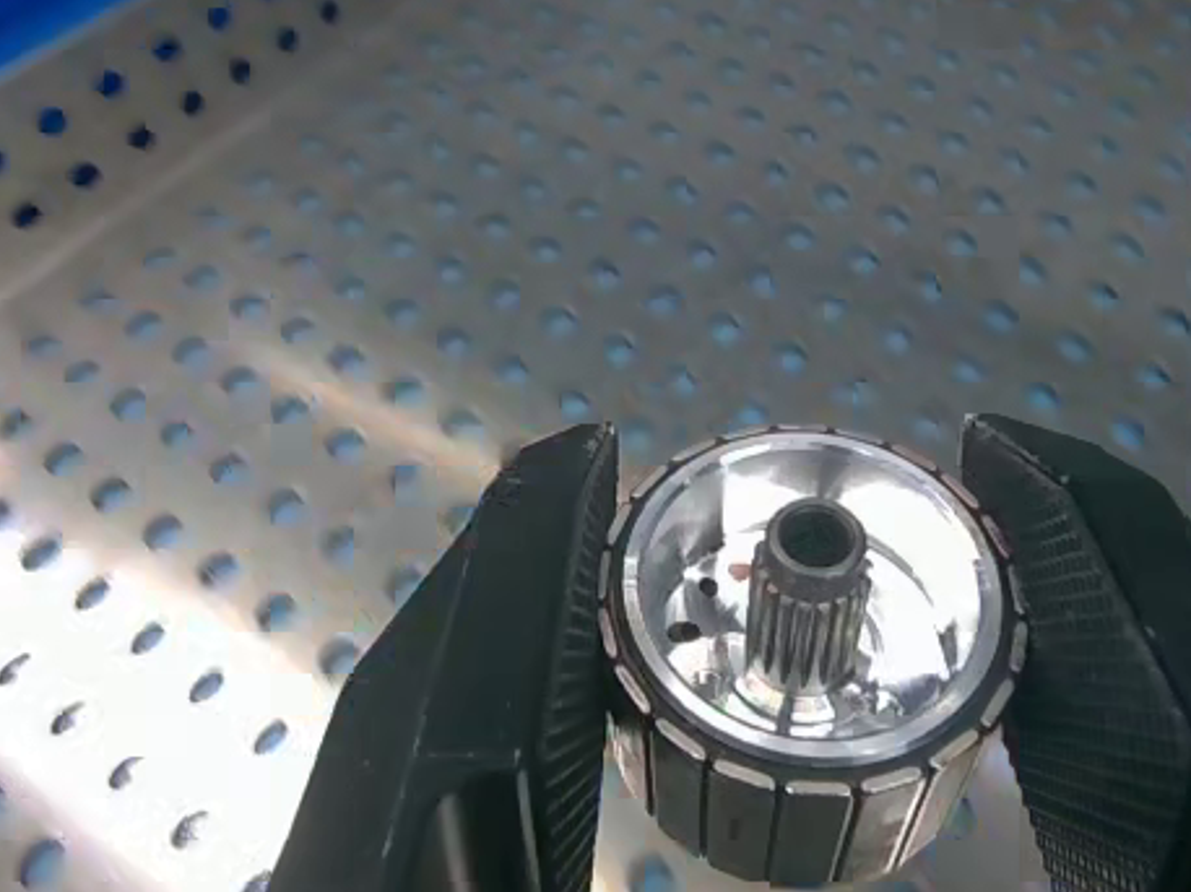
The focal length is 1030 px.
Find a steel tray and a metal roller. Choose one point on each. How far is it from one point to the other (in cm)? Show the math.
Steel tray: pixel (323, 313), depth ≈ 23.0 cm
Metal roller: pixel (804, 685), depth ≈ 7.8 cm
Gap in the image plane ≈ 9.4 cm
Depth gap = 23.0 - 7.8 = 15.2 cm
Total distance = sqrt(gap in the image plane^2 + depth gap^2) = sqrt(9.4^2 + 15.2^2) = 17.9 cm
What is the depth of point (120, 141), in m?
0.247
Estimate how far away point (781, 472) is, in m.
0.091
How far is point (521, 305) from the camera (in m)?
0.229
